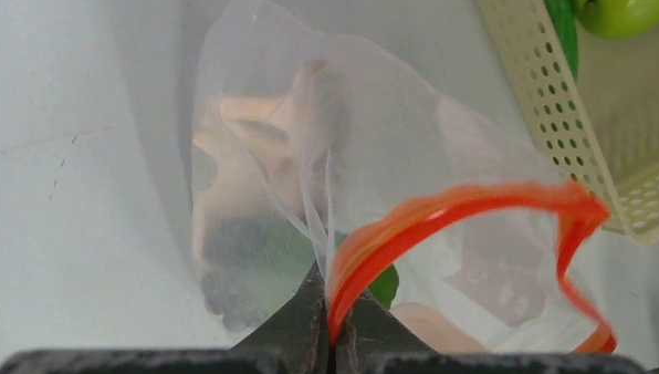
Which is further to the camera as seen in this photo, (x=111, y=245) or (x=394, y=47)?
(x=394, y=47)

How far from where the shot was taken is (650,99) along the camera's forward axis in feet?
1.411

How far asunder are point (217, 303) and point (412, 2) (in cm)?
28.9

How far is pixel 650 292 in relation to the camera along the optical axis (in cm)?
44.4

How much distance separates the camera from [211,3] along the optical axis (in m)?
0.365

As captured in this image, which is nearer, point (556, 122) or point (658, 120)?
point (556, 122)

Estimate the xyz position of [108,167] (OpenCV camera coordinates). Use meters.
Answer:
(-0.164, -0.014, 0.357)

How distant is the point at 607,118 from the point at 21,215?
1.598ft

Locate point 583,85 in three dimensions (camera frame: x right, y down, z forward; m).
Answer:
(0.224, -0.089, 0.418)

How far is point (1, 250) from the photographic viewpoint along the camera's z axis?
34.6cm

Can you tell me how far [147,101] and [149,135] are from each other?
0.025 m

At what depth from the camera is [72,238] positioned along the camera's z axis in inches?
13.94

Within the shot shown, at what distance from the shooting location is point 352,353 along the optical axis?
7.9 cm

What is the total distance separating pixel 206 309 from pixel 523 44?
319 mm

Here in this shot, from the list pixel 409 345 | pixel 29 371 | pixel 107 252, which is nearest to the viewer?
pixel 29 371

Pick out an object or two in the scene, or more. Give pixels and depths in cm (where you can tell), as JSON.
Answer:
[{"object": "clear crinkly plastic zip-top bag", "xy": [267, 89]}, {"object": "pale yellow perforated plastic basket", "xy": [543, 111], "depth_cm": 37.8}, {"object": "long dark green pepper", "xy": [554, 6]}, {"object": "thin orange-red zipper strip", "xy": [454, 205]}]

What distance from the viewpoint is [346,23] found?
0.383 m

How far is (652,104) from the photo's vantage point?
43.1 cm
